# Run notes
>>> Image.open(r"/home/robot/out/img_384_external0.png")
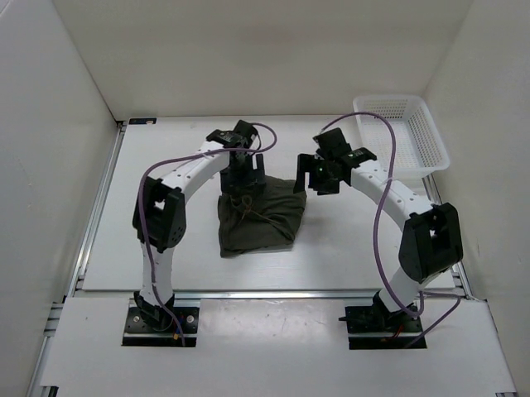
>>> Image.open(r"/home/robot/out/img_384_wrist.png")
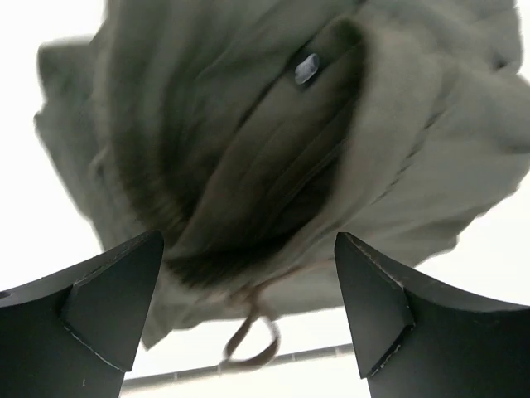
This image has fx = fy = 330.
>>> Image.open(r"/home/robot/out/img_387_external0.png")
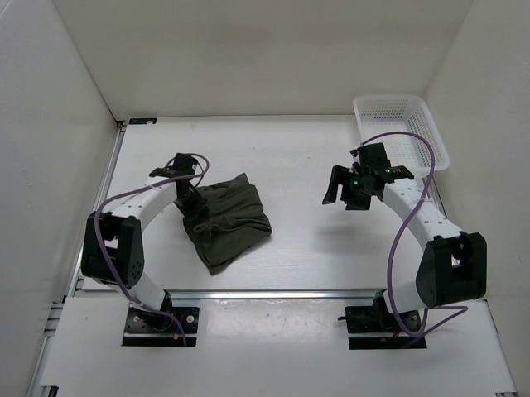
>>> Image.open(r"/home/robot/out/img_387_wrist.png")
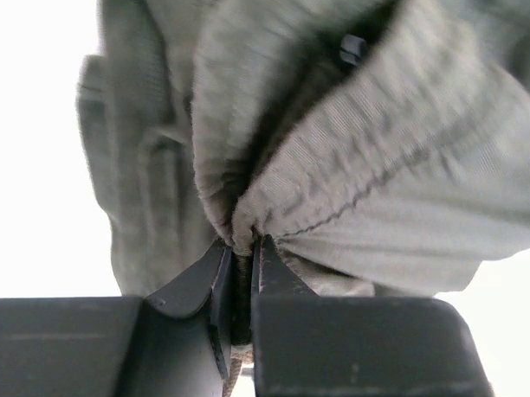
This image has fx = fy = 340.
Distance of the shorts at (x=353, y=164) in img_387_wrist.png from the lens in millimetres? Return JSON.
{"answer_mm": 162}

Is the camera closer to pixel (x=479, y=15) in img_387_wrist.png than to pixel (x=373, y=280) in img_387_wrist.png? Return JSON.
{"answer": true}

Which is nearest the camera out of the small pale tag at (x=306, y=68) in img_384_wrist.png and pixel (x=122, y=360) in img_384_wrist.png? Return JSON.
{"answer": "pixel (x=122, y=360) in img_384_wrist.png"}

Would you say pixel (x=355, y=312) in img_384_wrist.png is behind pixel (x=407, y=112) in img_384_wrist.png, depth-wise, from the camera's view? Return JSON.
{"answer": false}

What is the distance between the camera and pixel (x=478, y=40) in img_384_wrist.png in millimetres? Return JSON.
{"answer_mm": 162}

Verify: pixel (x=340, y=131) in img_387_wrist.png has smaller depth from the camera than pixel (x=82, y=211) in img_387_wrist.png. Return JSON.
{"answer": true}

